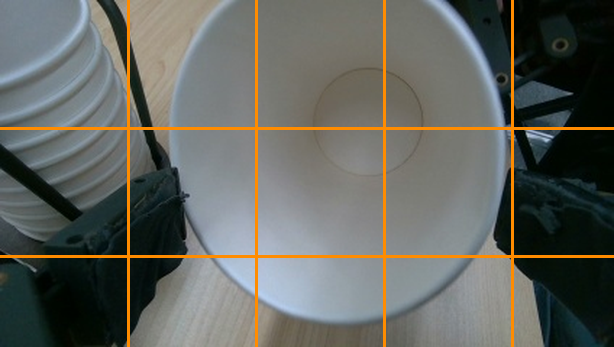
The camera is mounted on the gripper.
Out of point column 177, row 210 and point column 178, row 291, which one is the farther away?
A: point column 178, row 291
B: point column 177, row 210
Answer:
A: point column 178, row 291
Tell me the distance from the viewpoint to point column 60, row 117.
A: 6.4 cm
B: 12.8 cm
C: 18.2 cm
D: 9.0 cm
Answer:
B: 12.8 cm
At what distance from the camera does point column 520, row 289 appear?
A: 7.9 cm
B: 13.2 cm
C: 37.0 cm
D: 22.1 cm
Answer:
D: 22.1 cm
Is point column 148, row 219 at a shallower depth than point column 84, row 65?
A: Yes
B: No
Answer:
A: Yes
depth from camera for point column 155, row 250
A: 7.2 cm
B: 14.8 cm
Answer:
A: 7.2 cm
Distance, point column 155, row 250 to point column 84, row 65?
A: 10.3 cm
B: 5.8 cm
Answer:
A: 10.3 cm
